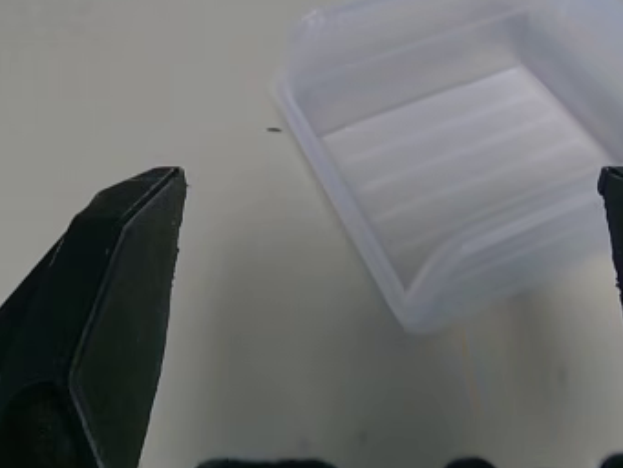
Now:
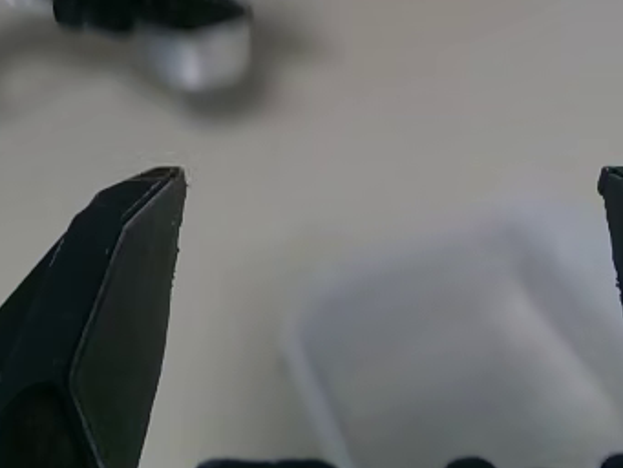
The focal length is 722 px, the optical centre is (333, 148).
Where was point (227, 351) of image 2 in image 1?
[219, 134]
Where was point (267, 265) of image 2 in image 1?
[259, 59]
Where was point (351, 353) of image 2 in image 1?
[348, 133]
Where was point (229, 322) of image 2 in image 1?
[221, 109]
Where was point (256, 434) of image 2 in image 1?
[251, 205]
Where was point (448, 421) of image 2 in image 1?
[447, 191]
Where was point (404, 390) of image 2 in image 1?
[403, 164]
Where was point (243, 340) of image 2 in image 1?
[236, 124]
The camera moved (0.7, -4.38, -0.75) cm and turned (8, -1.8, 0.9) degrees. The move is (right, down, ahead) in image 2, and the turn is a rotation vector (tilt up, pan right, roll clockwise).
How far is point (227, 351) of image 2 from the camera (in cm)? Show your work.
In image 1: (219, 134)
Lens distortion: small
With the camera's turn undone = (219, 134) rotated by (-8, 1.8, -0.9) degrees = (242, 237)
Shift in y = 237 − 351 = -114 px
Pixels from centre = 237 − 148 = 89 px
Depth = (focal length × move down − pixels from centre × move ahead) / shift = (722 × (-4.38) − 89 × (-0.75)) / (-114) = (-3162.36 − (-66.75)) / (-114) = -3095.61 / (-114) = 27.2 cm
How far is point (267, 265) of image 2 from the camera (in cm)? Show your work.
In image 1: (259, 59)
Lens distortion: small
With the camera's turn undone = (259, 59) rotated by (-8, 1.8, -0.9) degrees = (282, 161)
Shift in y = 161 − 265 = -104 px
Pixels from centre = 161 − 148 = 13 px
Depth = (focal length × move down − pixels from centre × move ahead) / shift = (722 × (-4.38) − 13 × (-0.75)) / (-104) = (-3162.36 − (-9.75)) / (-104) = -3152.61 / (-104) = 30.3 cm
